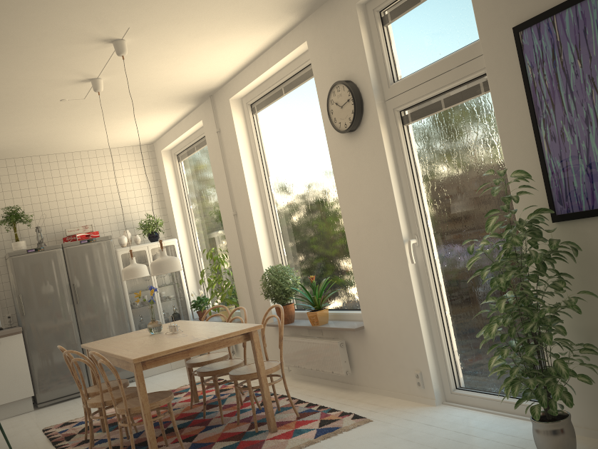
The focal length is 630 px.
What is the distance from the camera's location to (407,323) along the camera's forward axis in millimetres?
4341

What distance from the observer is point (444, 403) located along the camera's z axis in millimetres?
4211

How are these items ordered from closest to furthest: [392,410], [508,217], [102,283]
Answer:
[508,217], [392,410], [102,283]

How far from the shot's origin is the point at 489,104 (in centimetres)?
356

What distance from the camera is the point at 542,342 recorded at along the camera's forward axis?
3.06 m

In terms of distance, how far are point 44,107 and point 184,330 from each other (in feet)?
8.30

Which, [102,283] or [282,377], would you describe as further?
[102,283]

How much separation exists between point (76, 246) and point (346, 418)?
432cm

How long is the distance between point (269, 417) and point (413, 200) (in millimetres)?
1764

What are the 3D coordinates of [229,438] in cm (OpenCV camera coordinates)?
(-49, 149, 440)

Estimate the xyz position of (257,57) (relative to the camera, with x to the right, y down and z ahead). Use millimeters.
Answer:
(-361, -1456, 5538)

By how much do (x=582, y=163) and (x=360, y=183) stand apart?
1.82 metres

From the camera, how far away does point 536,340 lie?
3.03m

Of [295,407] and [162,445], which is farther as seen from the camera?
[295,407]

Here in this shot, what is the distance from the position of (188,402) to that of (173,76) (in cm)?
295

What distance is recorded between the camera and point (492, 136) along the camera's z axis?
358cm

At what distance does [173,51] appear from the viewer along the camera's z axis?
495 cm

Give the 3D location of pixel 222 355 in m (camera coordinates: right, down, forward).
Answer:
(-0.66, 1.13, 5.44)

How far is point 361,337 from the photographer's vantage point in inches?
192

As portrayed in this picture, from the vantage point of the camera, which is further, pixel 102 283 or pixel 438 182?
pixel 102 283

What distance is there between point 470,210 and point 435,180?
0.33 meters

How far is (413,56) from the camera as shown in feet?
13.2

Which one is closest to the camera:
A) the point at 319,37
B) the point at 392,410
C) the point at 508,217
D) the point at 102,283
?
the point at 508,217
